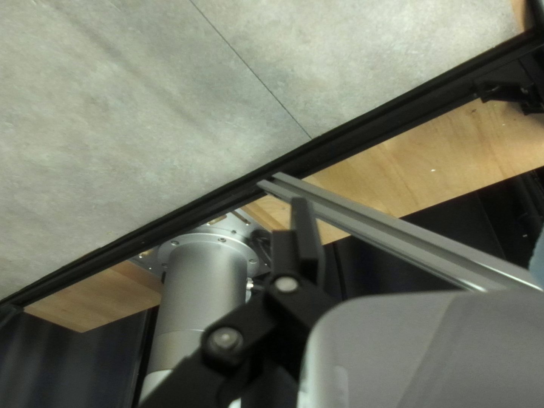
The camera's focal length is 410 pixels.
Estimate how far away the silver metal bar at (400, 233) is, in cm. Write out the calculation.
True size ≈ 2.2 cm
Opposite edges: (393, 254), (406, 221)
Size in the image = √((406 − 393)² + (254 − 221)²) = 35 px
Distance from the camera = focal length × true size ÷ size in the image = 410 × 2.2 ÷ 35 = 25.8 cm
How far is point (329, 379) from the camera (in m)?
0.070
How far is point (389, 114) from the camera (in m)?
0.315
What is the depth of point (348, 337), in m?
0.076
